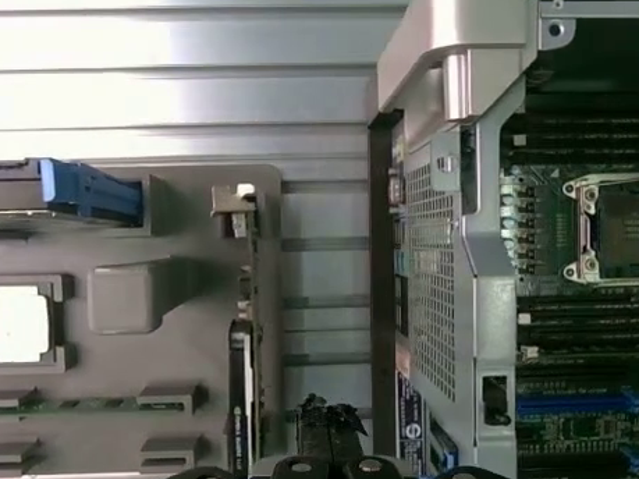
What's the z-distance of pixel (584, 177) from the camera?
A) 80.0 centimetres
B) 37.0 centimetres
B
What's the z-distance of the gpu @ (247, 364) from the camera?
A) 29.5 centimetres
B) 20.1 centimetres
A
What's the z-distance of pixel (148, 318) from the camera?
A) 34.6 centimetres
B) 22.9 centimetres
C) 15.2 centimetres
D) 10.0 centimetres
B
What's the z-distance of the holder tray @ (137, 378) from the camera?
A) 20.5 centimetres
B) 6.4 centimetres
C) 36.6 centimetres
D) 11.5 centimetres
C
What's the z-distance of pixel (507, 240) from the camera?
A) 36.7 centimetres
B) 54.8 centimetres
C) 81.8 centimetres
A
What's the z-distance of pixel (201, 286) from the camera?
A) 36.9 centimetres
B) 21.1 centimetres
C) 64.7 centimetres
A
